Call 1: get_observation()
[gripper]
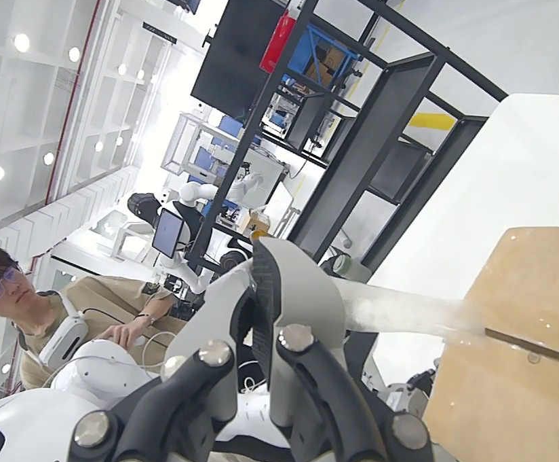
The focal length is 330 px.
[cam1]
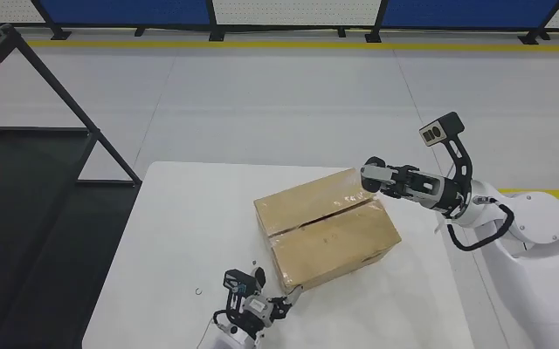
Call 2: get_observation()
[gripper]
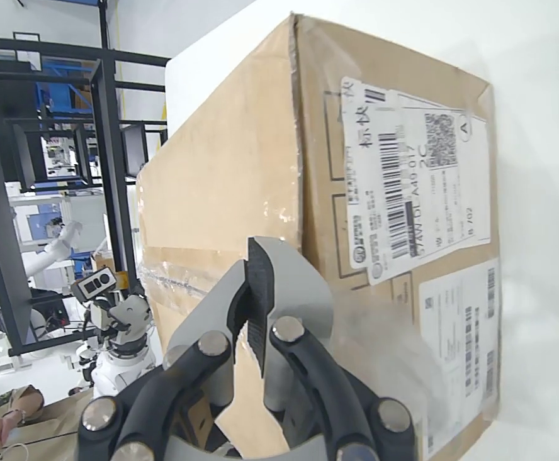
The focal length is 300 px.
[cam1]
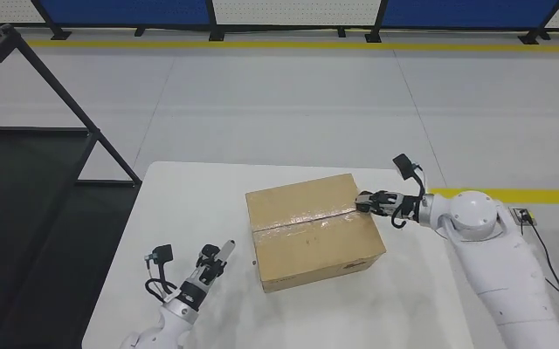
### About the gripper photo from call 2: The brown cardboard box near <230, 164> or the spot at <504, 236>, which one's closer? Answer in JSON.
{"value": "brown cardboard box near <230, 164>"}

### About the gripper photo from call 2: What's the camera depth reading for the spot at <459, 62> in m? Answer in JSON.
{"value_m": 0.21}

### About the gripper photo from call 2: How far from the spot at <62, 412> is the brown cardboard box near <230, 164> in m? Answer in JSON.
{"value_m": 1.08}

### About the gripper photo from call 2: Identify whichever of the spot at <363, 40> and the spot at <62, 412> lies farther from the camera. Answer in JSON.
{"value": "spot at <62, 412>"}

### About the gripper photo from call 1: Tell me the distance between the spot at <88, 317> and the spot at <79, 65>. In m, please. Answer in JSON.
{"value_m": 5.00}

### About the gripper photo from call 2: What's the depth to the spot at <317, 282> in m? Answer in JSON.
{"value_m": 0.09}

